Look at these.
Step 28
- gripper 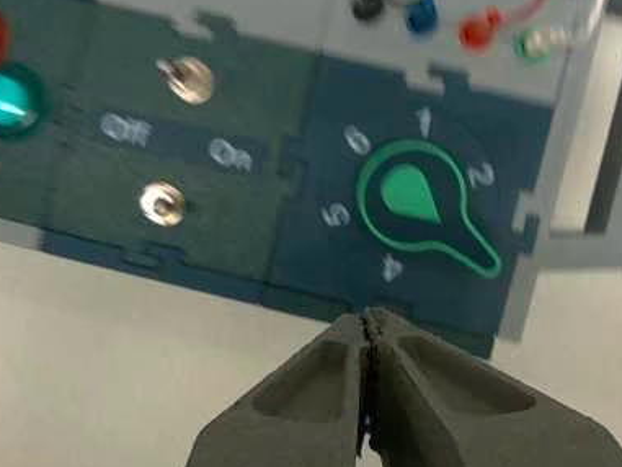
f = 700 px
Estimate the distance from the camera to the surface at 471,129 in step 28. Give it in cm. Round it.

approx. 28 cm

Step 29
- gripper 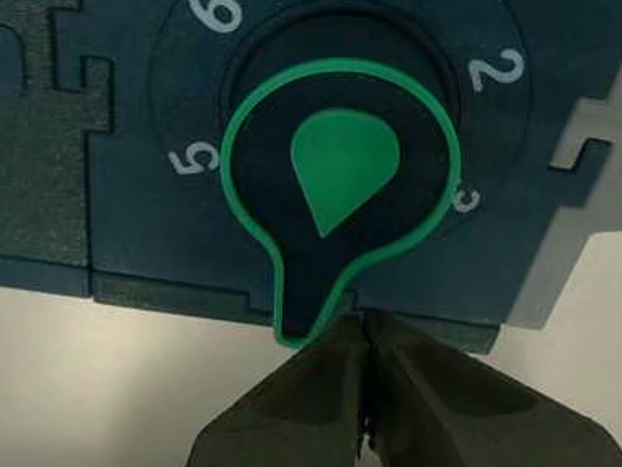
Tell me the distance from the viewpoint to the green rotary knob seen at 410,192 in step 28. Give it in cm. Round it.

approx. 27 cm

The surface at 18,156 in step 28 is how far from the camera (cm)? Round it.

approx. 30 cm

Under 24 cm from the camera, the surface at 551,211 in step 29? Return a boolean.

true

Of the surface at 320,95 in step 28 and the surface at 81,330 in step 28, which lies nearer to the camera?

the surface at 320,95 in step 28

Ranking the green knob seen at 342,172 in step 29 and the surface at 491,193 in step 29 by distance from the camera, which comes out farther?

the surface at 491,193 in step 29

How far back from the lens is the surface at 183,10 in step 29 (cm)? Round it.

approx. 12 cm

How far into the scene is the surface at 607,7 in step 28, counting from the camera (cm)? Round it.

approx. 29 cm

